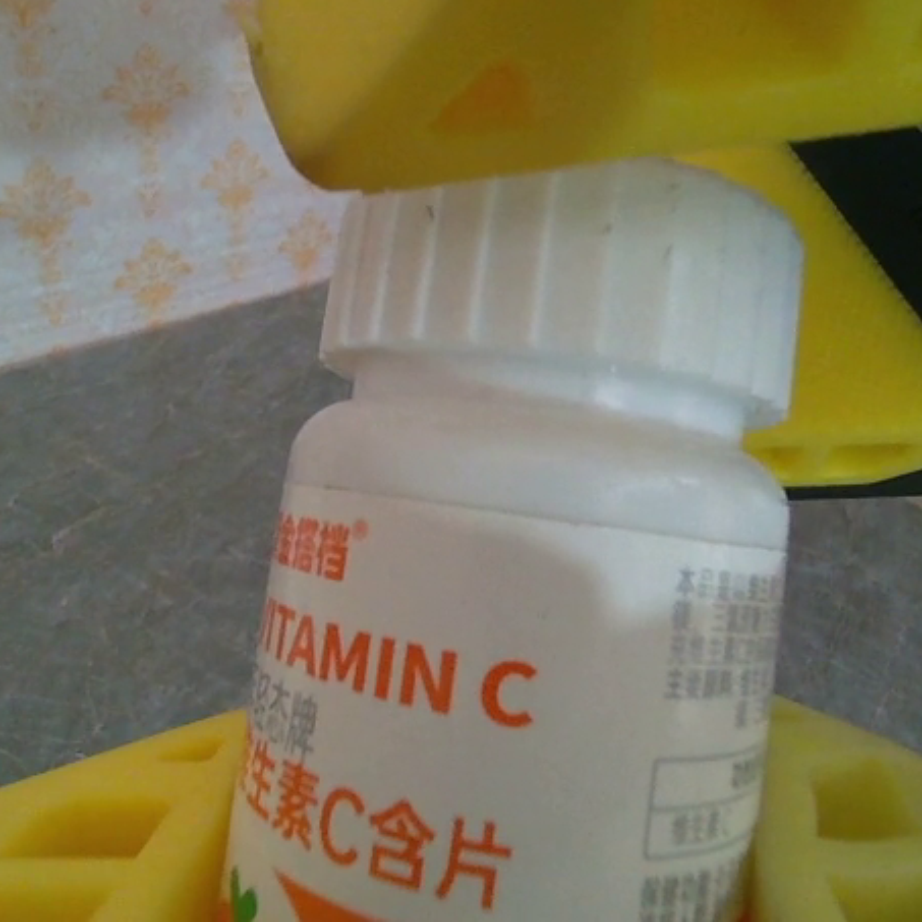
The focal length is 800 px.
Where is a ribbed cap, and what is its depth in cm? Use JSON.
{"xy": [644, 265], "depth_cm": 5.7}
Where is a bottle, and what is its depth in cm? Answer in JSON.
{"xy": [517, 642], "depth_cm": 5.3}
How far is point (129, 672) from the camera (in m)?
0.343
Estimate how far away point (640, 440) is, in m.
0.057
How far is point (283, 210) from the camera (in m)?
0.630
